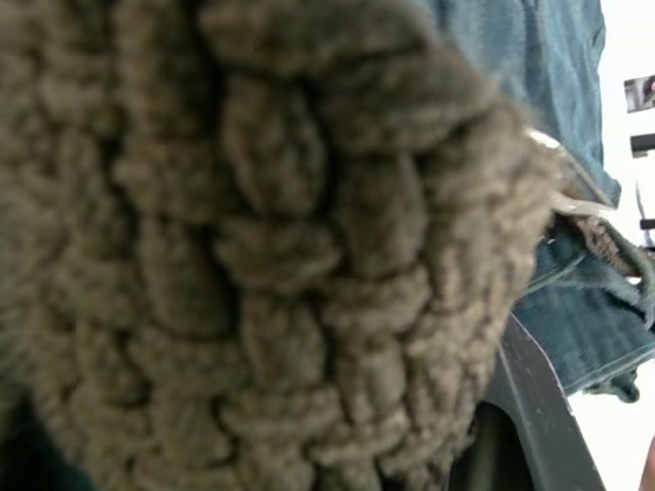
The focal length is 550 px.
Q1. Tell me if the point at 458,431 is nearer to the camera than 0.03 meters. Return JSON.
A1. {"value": false}

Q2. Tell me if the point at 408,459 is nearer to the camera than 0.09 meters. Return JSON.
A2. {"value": true}

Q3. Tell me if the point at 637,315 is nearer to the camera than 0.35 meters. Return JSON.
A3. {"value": true}

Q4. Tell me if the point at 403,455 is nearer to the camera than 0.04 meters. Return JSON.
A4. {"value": false}

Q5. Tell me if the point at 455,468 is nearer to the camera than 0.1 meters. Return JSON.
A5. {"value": true}

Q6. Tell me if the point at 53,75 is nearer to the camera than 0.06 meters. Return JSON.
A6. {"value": true}

